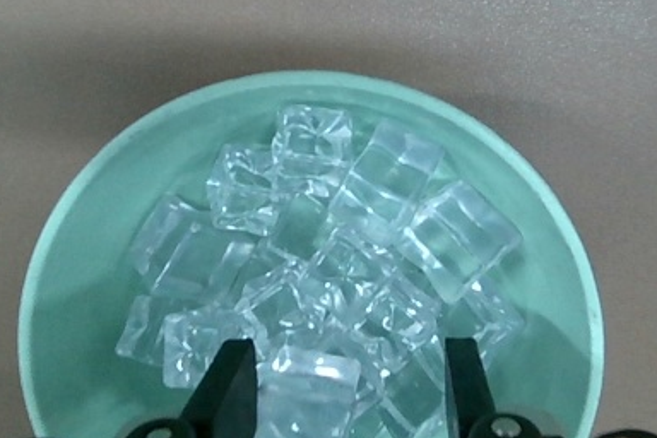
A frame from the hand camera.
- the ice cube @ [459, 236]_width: 2.4 cm
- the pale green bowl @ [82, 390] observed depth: 16.5 cm
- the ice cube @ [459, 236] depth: 16.8 cm
